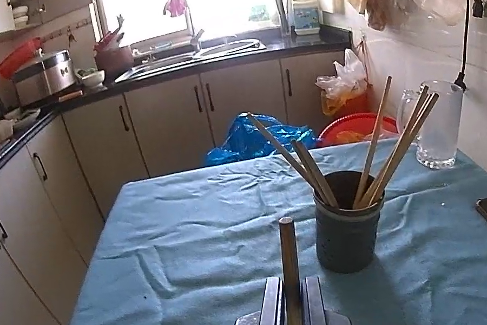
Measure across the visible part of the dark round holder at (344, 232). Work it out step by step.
True size ≈ 12.5 cm
Opposite edges: (349, 170), (349, 273)
Size in pixels = 273 - 170 = 103 px
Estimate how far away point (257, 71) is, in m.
1.407
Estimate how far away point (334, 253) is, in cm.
38.5
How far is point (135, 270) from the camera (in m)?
0.429
